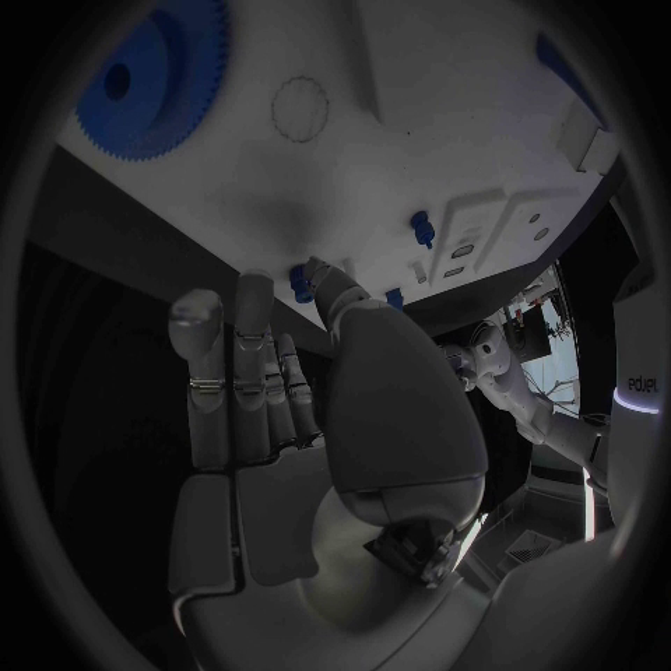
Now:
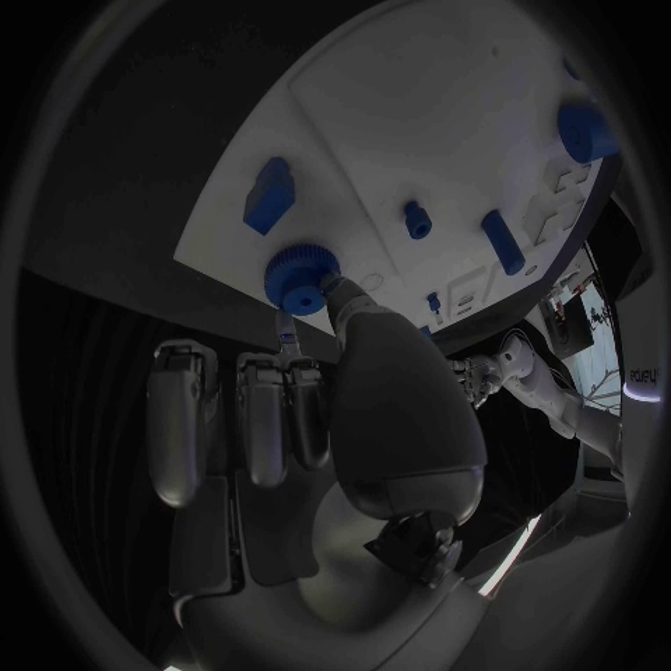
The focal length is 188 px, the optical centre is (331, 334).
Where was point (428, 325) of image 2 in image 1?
[399, 287]
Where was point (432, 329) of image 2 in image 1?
[402, 298]
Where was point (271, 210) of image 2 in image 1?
moved
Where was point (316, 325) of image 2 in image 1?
[202, 239]
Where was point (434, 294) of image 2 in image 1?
[423, 214]
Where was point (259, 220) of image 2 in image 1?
moved
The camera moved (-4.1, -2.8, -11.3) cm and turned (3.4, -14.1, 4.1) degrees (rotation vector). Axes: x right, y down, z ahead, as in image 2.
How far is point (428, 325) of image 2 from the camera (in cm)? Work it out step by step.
Match in image 1: (399, 287)
Lens distortion: too large to triangulate
Depth by eye ≈ 30.9 cm
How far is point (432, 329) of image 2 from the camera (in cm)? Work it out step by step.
Match in image 1: (402, 298)
Lens distortion: too large to triangulate
Depth by eye ≈ 33.5 cm
